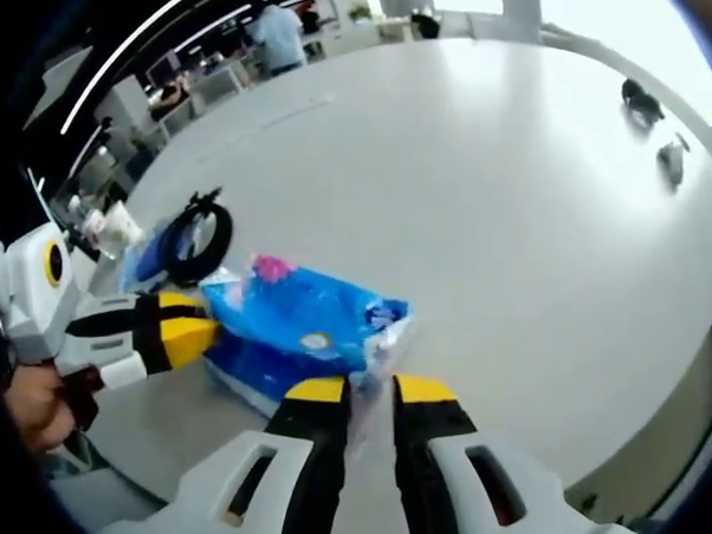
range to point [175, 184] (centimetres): 40
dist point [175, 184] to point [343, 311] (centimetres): 50
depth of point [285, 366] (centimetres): 13
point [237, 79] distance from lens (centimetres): 160
